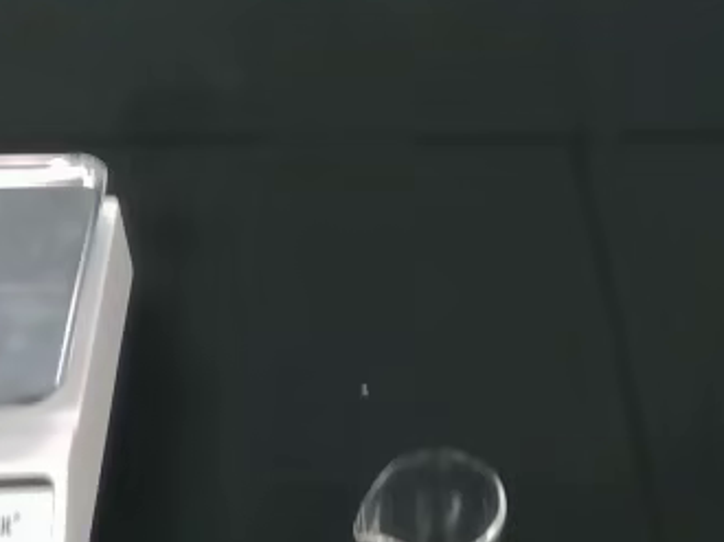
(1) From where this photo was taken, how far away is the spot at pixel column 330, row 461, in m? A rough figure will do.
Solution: It's about 0.63 metres away.
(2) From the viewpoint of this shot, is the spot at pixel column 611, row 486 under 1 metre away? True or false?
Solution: True
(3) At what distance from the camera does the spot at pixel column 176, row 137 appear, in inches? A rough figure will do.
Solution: Maybe 32 inches.
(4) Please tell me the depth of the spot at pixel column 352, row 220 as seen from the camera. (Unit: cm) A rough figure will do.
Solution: It's roughly 75 centimetres from the lens.
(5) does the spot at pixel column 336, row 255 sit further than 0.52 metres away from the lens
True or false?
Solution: True
